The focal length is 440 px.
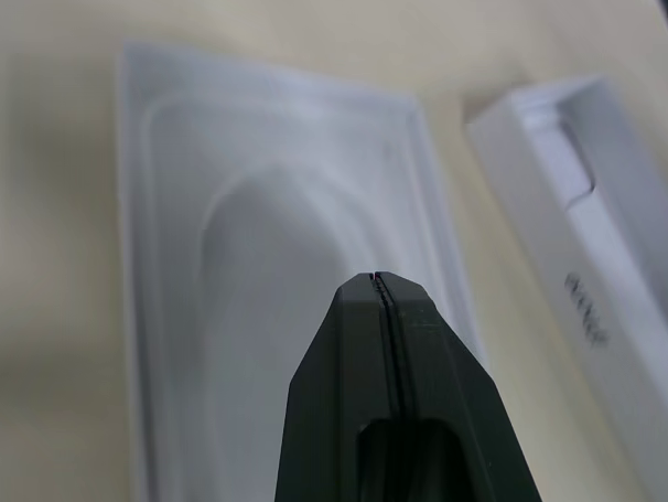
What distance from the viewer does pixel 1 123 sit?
0.330ft

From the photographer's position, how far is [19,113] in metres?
0.103

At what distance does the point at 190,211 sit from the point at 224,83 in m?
0.049

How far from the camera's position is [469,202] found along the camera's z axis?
0.177 m

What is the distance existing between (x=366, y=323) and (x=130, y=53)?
0.103 m

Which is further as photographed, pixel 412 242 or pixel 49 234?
pixel 412 242

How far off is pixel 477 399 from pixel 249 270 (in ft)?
0.224

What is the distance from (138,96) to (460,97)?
13.8cm

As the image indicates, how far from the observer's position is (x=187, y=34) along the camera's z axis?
5.23 inches

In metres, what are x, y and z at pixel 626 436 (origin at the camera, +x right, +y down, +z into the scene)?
(0.121, 0.077, 0.182)

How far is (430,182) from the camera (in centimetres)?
16.9

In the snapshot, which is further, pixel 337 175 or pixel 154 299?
pixel 337 175

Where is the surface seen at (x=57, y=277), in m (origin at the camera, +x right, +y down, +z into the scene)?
(-0.060, 0.006, 0.096)

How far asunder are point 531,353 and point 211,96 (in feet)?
0.486

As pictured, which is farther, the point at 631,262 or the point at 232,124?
the point at 631,262

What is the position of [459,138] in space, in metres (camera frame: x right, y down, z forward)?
(0.053, -0.048, 0.188)

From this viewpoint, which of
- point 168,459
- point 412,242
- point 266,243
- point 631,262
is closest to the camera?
point 168,459

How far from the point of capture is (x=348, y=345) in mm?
68

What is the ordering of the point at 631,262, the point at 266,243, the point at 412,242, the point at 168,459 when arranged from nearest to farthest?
the point at 168,459 < the point at 266,243 < the point at 412,242 < the point at 631,262

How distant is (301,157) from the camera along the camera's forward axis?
136 mm

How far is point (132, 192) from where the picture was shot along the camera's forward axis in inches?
4.29

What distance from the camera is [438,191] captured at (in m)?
0.169

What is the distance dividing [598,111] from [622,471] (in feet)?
0.598
